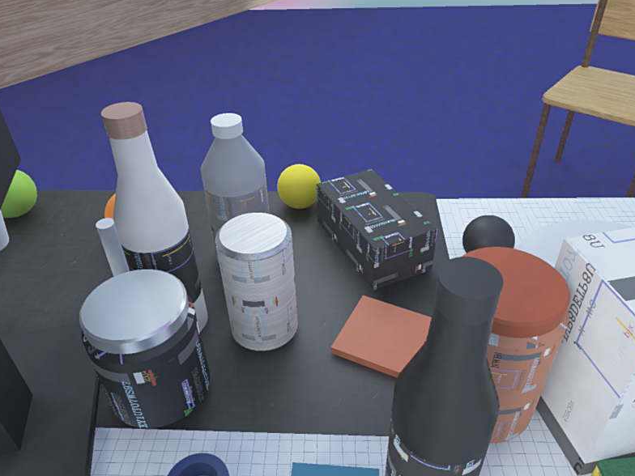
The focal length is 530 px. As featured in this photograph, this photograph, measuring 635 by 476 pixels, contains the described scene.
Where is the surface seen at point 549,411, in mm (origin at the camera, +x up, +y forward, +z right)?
(-142, 436, 190)

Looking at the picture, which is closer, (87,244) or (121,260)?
(121,260)

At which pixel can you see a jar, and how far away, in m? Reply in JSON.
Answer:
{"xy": [146, 347], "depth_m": 0.393}

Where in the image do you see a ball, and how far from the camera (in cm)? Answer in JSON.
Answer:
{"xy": [487, 233], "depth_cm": 57.0}

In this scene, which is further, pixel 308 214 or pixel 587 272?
pixel 308 214

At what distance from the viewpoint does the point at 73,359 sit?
499 millimetres

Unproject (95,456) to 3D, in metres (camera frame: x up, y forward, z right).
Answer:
(-0.178, 0.433, -0.180)

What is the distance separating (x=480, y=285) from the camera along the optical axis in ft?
0.809

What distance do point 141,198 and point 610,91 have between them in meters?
2.110

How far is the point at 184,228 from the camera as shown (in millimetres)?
468

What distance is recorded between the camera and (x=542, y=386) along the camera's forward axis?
401 mm

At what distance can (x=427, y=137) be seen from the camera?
9.050ft

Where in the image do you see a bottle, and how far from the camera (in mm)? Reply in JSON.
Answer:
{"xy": [232, 175], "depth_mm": 531}

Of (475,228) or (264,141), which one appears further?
(264,141)

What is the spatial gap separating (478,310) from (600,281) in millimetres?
154

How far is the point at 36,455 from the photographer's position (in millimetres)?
423

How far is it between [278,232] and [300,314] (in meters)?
0.124

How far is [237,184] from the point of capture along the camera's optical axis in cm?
53.4

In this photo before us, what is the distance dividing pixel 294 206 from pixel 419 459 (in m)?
0.423

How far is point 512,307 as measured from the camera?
0.358 metres

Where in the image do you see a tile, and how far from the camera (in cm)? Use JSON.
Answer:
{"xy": [381, 336], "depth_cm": 51.4}
